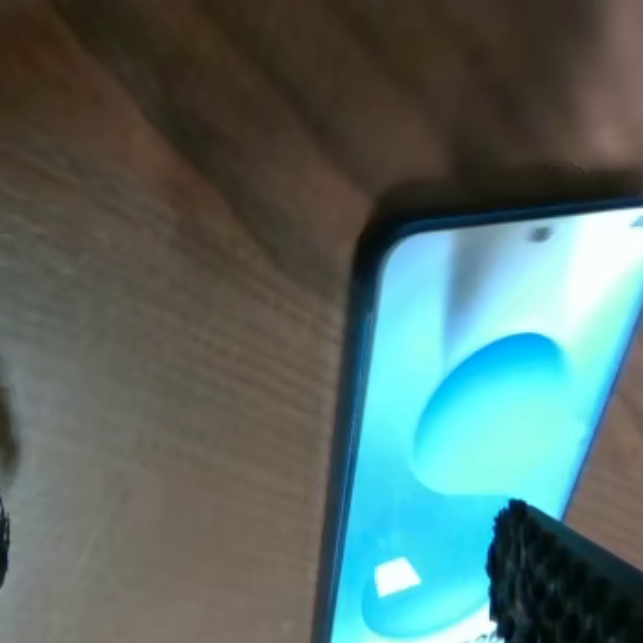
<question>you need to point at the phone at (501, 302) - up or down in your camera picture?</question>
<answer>Up</answer>
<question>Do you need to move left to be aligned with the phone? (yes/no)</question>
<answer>No</answer>
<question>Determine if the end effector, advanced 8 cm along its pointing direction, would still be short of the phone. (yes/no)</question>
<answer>No</answer>
